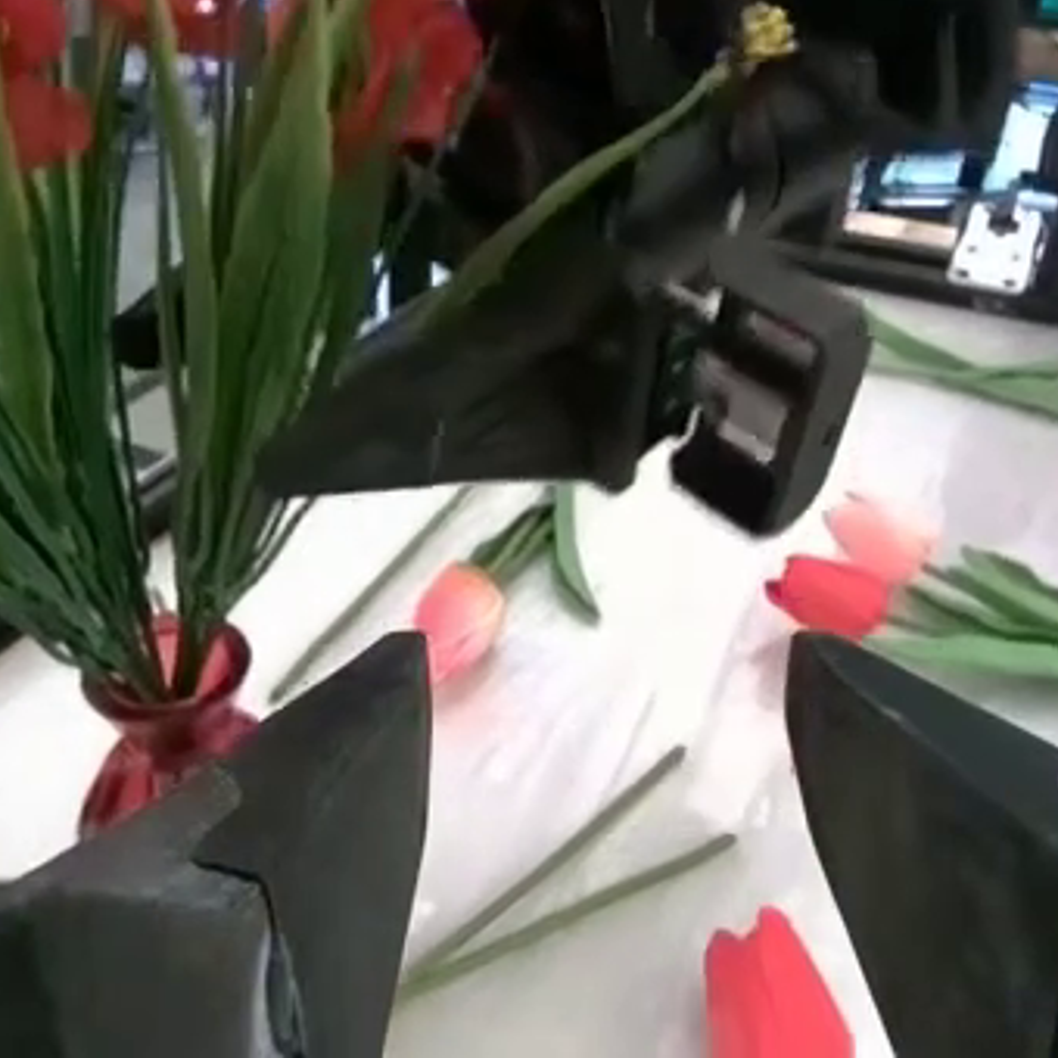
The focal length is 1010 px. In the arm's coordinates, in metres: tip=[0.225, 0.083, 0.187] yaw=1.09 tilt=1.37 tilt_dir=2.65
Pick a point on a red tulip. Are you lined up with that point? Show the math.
Red tulip: at (773, 1012)
Going straight down, the gripper lands: below the picture
Error right in the picture ~ 0.060 m
Error up in the picture ~ 0.062 m
Picture right, in the arm's axes = (cos(yaw), sin(yaw)) = (cos(1.09), sin(1.09)) = (0.462, 0.887)
Picture up, in the arm's axes = (-sin(yaw), cos(yaw)) = (-0.887, 0.462)
Move = error right * picture right + error up * picture up = 0.060 * (0.462, 0.887) + 0.062 * (-0.887, 0.462) = (-0.027, 0.082) m
Goal = tip + move = (0.225, 0.083) + (-0.027, 0.082) = (0.198, 0.165) m
Length of the move = sqrt((-0.027)**2 + 0.082**2) = 0.086 m
Lined up (within 0.02 m)? 0.086 >= 0.02, so no
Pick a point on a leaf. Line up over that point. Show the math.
Leaf: at (564, 558)
Going straight down, the gripper lands: below the picture
Error right in the picture ~ 0.017 m
Error up in the picture ~ 0.277 m
Picture right, in the arm's axes = (cos(yaw), sin(yaw)) = (cos(1.09), sin(1.09)) = (0.462, 0.887)
Picture up, in the arm's axes = (-sin(yaw), cos(yaw)) = (-0.887, 0.462)
Move = error right * picture right + error up * picture up = 0.017 * (0.462, 0.887) + 0.277 * (-0.887, 0.462) = (-0.238, 0.143) m
Goal = tip + move = (0.225, 0.083) + (-0.238, 0.143) = (-0.013, 0.226) m
Length of the move = sqrt((-0.238)**2 + 0.143**2) = 0.278 m
Lined up before moving (within 0.02 m)? 0.278 >= 0.02, so no
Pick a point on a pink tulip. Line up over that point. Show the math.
Pink tulip: at (885, 539)
Going straight down, the gripper lands: below the picture
Error right in the picture ~ 0.151 m
Error up in the picture ~ 0.273 m
Picture right, in the arm's axes = (cos(yaw), sin(yaw)) = (cos(1.09), sin(1.09)) = (0.462, 0.887)
Picture up, in the arm's axes = (-sin(yaw), cos(yaw)) = (-0.887, 0.462)
Move = error right * picture right + error up * picture up = 0.151 * (0.462, 0.887) + 0.273 * (-0.887, 0.462) = (-0.172, 0.260) m
Goal = tip + move = (0.225, 0.083) + (-0.172, 0.260) = (0.053, 0.343) m
Length of the move = sqrt((-0.172)**2 + 0.260**2) = 0.312 m
Lined up before moving (within 0.02 m)? 0.312 >= 0.02, so no
